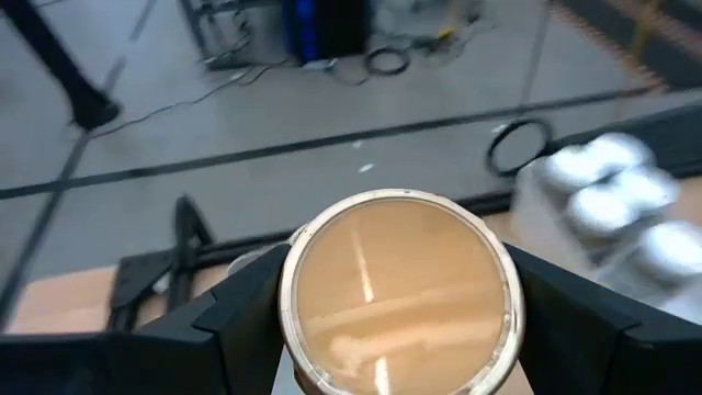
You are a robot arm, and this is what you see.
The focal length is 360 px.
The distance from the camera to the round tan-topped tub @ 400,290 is 3.5 in.
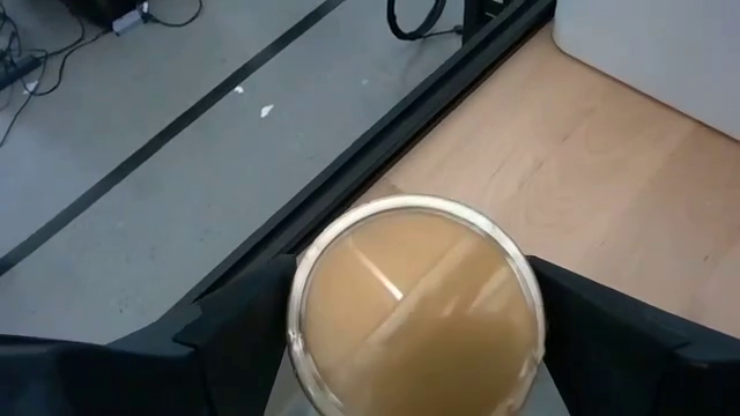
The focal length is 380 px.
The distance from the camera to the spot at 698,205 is 7.6 in.
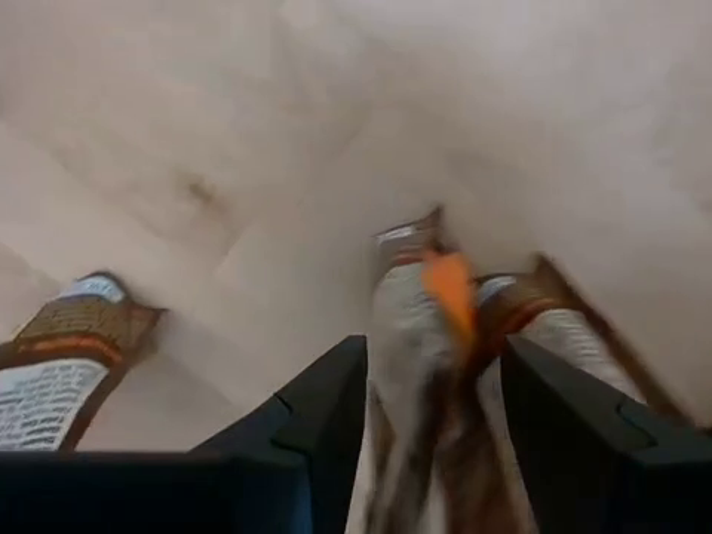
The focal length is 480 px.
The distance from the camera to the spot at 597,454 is 2.4 in.
